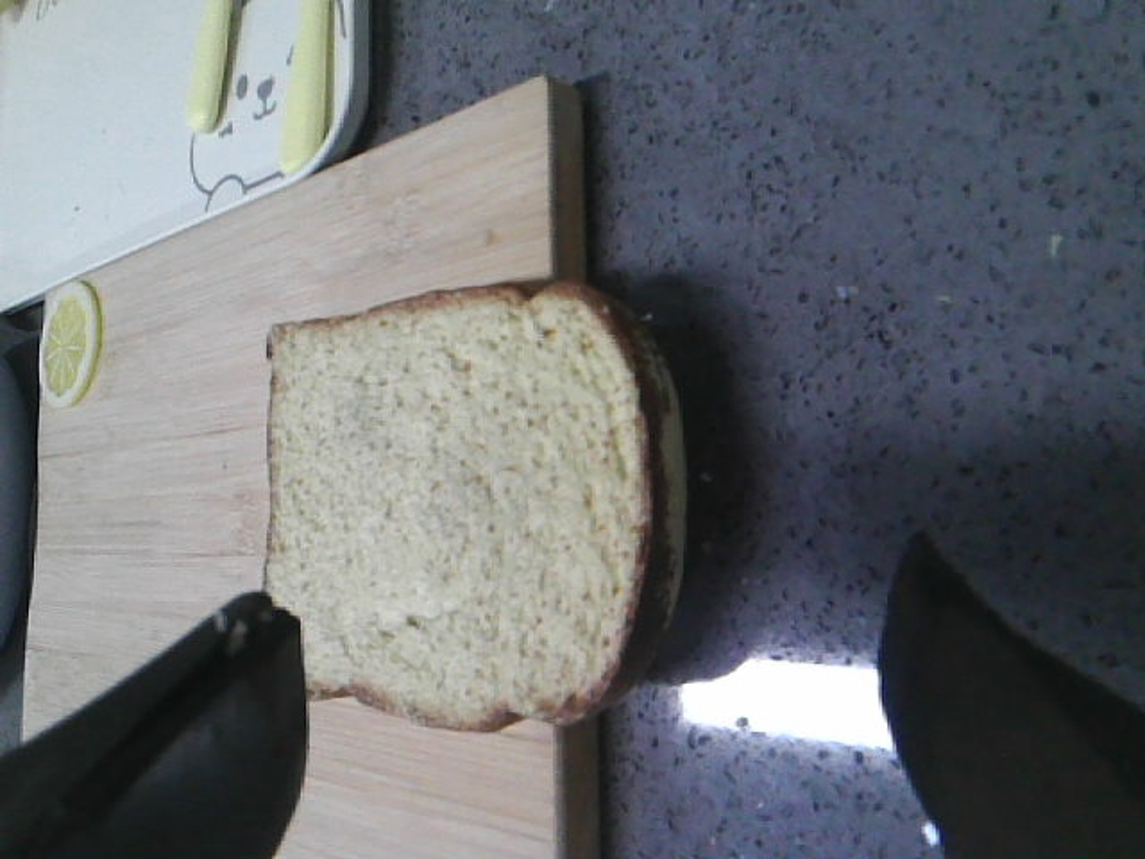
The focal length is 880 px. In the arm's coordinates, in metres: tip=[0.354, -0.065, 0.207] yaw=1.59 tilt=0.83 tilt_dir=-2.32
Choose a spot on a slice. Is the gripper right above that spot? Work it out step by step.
Slice: at (478, 451)
Going straight down, the gripper lands at: (868, 614)
Gap right in the image ≈ -0.083 m
Gap up in the image ≈ 0.040 m
Image right, in the arm's axes = (cos(yaw), sin(yaw)) = (cos(1.59), sin(1.59)) = (-0.019, 1.000)
Image up, in the arm's axes = (-sin(yaw), cos(yaw)) = (-1.000, -0.019)
Move = gap right × image right + gap up × image up = -0.083 × (-0.019, 1.000) + 0.040 × (-1.000, -0.019) = (-0.038, -0.084) m
Target = tip + move = (0.354, -0.065) + (-0.038, -0.084) = (0.316, -0.149) m
Distance to move = √((-0.038)² + (-0.084)²) = 0.092 m
Lined up (within 0.02 m)? 0.092 ≥ 0.02, so no
